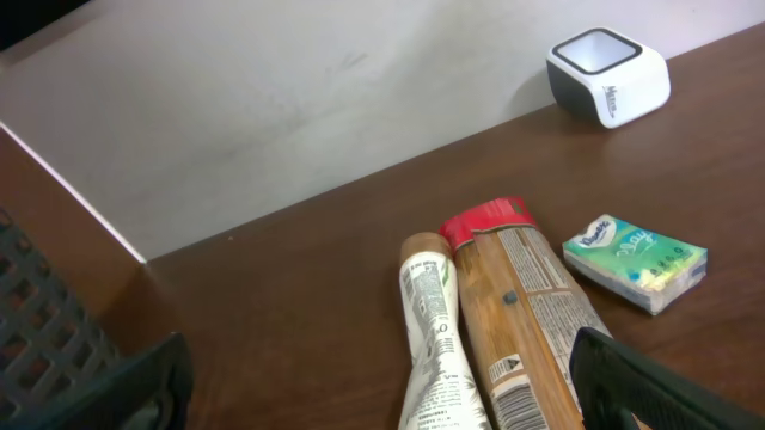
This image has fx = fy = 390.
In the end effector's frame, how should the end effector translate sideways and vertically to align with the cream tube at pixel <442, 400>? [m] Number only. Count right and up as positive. +0.033, -0.116
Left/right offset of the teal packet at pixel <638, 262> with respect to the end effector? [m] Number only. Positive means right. +0.168
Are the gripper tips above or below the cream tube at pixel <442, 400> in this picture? above
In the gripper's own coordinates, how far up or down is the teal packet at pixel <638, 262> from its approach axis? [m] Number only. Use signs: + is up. -0.067
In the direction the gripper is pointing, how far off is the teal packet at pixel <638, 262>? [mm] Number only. 144
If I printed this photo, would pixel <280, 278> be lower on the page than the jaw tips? no
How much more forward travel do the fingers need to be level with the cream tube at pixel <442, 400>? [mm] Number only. 78
